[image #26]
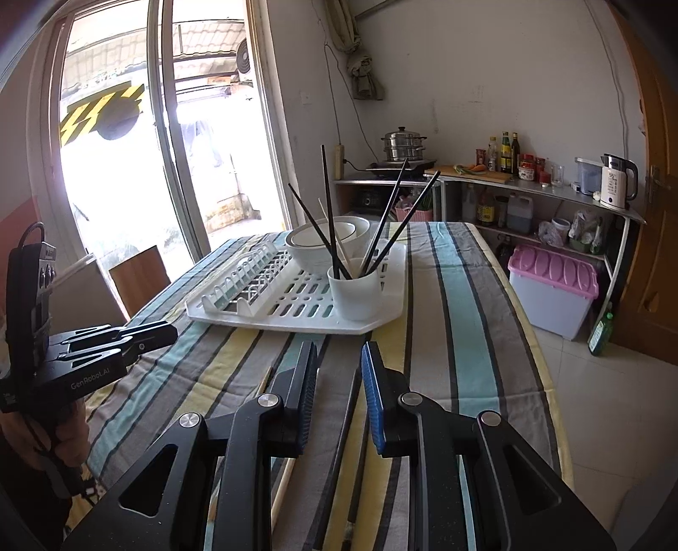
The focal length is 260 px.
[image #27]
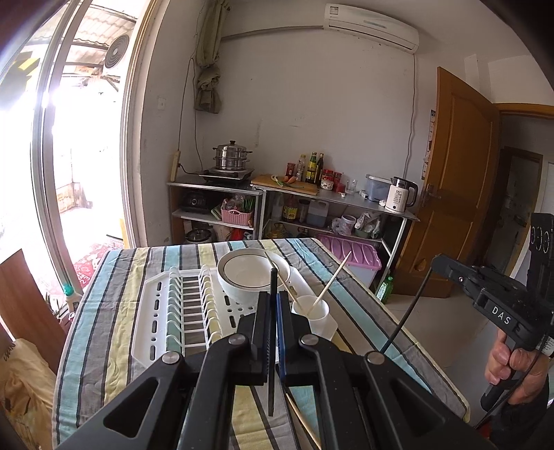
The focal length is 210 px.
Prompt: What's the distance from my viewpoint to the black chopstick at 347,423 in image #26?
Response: 22.6 centimetres

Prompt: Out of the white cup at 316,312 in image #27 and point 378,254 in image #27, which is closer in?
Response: the white cup at 316,312 in image #27

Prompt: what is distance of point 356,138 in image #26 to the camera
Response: 165.5 centimetres

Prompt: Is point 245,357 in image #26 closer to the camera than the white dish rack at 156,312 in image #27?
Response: yes

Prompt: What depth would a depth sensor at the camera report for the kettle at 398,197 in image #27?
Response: 123.4 centimetres

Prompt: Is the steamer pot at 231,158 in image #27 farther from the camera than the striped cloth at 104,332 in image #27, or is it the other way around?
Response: the steamer pot

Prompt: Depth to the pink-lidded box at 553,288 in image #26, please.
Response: 92.6 centimetres

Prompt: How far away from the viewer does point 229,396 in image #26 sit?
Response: 26.9 centimetres

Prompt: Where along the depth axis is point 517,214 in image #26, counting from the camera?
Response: 120.2 centimetres

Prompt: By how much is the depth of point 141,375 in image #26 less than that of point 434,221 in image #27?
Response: 101.1 centimetres

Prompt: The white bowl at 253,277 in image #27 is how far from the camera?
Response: 45.9 centimetres

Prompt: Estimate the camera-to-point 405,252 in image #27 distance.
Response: 146.7 centimetres

